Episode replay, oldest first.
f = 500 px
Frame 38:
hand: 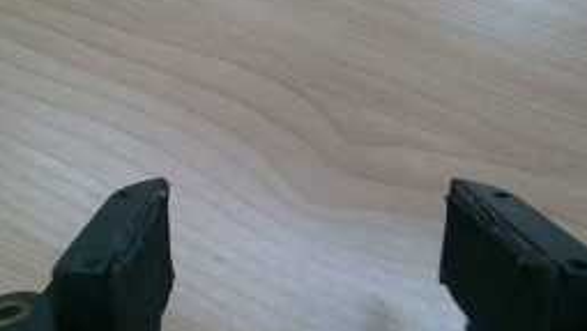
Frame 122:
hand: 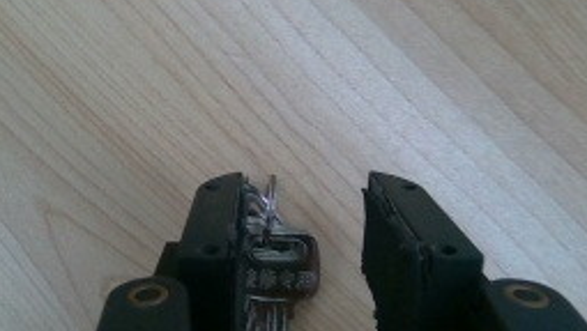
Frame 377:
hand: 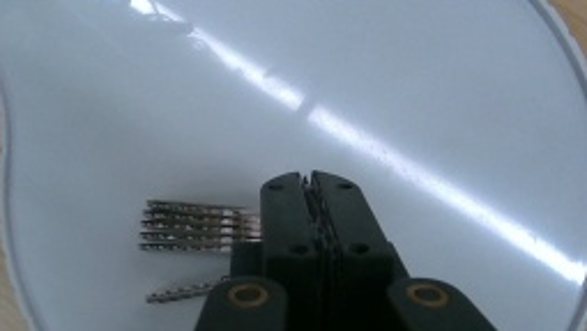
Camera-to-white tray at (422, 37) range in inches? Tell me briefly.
It's about 5.7 in away.
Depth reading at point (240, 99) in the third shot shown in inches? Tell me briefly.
5.7 in or so.
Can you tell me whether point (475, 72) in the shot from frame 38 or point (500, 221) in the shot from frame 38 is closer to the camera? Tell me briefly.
Point (500, 221) in the shot from frame 38 is nearer.
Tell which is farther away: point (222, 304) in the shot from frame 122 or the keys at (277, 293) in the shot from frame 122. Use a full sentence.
The keys at (277, 293) in the shot from frame 122 is the farther one.
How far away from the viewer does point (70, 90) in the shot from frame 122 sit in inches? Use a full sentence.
Point (70, 90) in the shot from frame 122 sits about 5.9 in away.
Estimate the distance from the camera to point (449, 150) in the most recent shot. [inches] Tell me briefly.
Close to 5.6 in.
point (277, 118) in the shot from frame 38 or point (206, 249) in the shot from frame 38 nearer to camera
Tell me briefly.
Closer: point (206, 249) in the shot from frame 38
